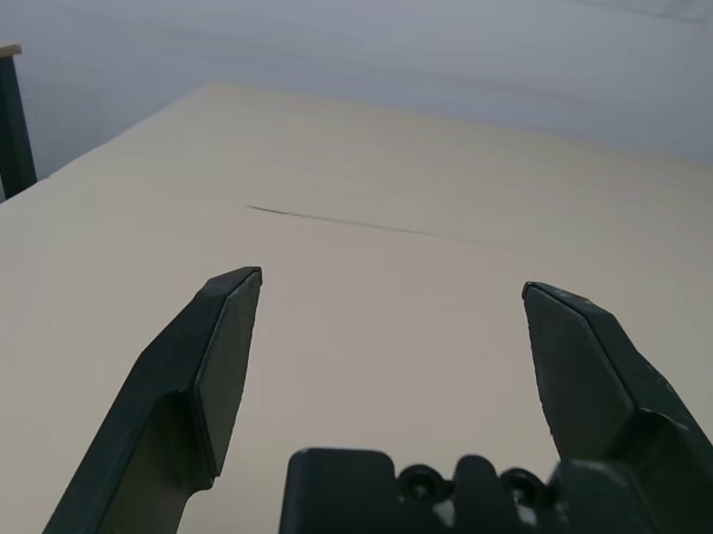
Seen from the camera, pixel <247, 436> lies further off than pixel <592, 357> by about 12.3 cm.
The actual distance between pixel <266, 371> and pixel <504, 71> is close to 83.2 cm.
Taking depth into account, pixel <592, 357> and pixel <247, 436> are 16.6 cm apart.
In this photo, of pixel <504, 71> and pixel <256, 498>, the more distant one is pixel <504, 71>.
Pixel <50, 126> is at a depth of 117.5 cm.
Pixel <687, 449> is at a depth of 6.8 cm.
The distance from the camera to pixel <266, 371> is 24.8 cm.
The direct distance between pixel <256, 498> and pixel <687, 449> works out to 16.1 cm.
